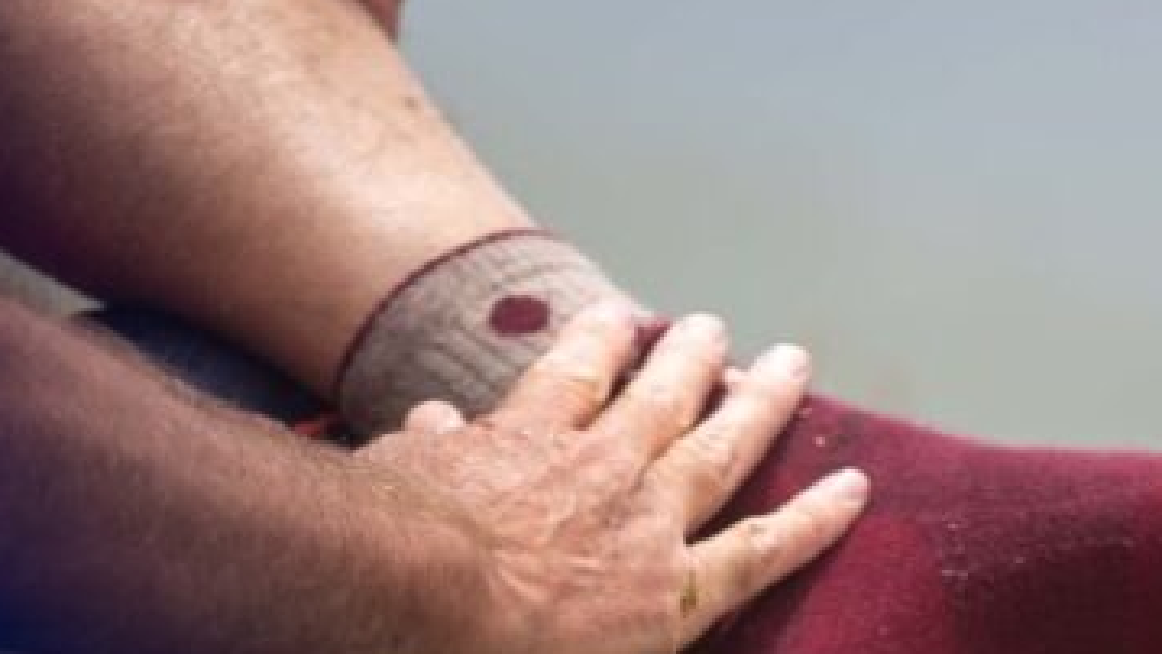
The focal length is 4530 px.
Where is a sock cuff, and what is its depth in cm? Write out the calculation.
Location: (464, 328)
Edges: (338, 406), (581, 254)
Apparent span = sqrt((581 - 338)^2 + (406 - 254)^2) = 287 px
Real span ≈ 7.3 cm
Distance = focal length * real span / apparent span = 4530 * 7.3 / 287 = 115.2 cm
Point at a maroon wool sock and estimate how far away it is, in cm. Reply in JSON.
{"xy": [1017, 584], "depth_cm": 113.4}
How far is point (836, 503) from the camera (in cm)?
113.9
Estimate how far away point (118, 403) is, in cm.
97.3
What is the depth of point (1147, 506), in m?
1.140
